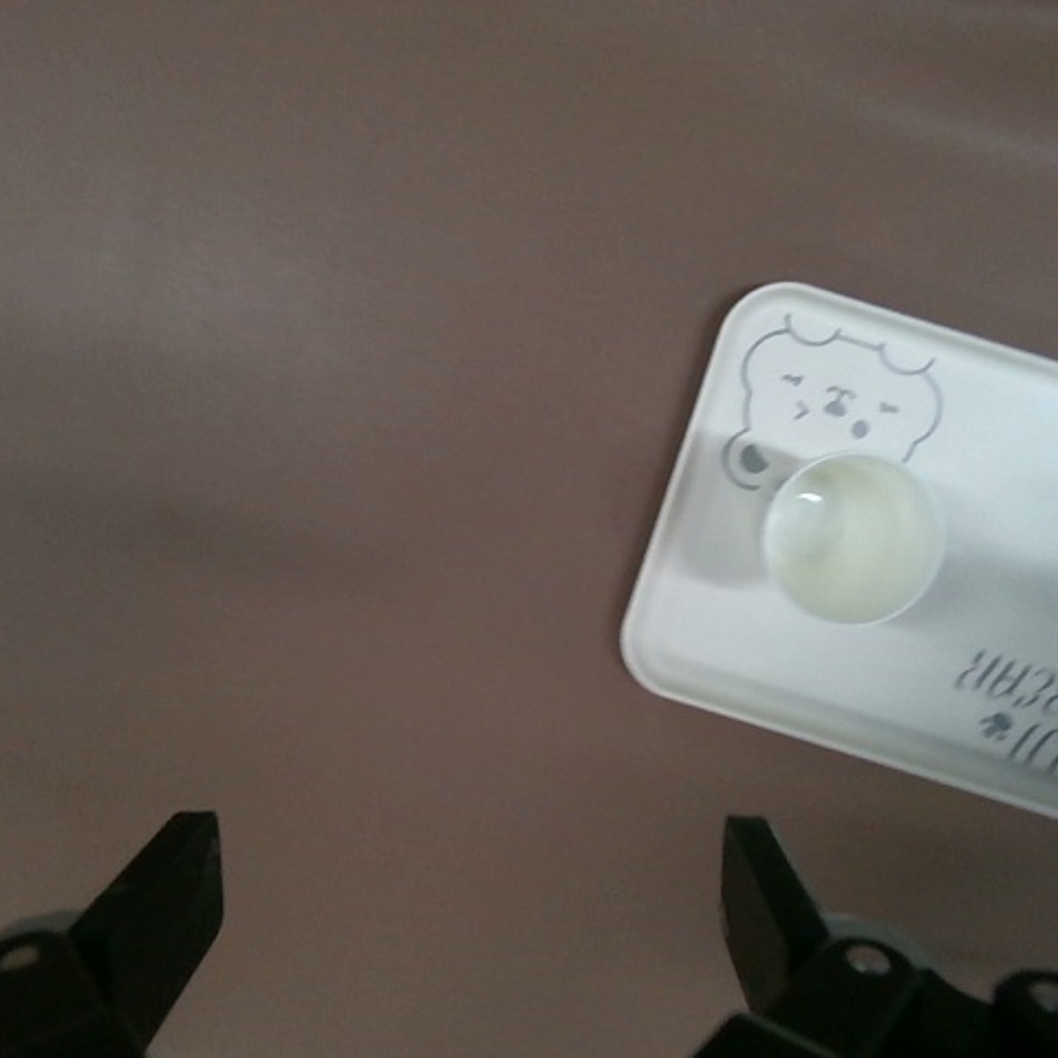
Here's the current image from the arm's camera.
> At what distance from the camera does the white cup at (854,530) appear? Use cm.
44.5 centimeters
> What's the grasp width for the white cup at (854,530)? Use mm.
89 millimeters
